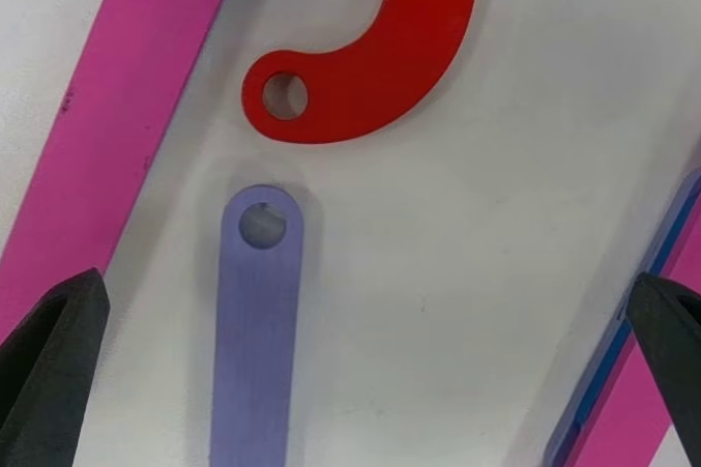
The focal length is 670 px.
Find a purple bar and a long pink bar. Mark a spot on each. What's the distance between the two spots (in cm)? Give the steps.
Purple bar: at (253, 370), depth ≈ 15.1 cm
Long pink bar: at (112, 141), depth ≈ 13.0 cm
Difference in the image plane ≈ 5.3 cm
Depth difference = 15.1 − 13.0 = 2.1 cm
Straight-line distance = √(difference in the image plane² + depth difference²) = √(5.3² + 2.1²) = 5.7 cm
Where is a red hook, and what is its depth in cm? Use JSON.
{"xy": [382, 53], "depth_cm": 13.8}
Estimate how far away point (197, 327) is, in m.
0.154
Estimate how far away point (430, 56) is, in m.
0.140
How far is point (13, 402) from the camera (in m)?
0.089
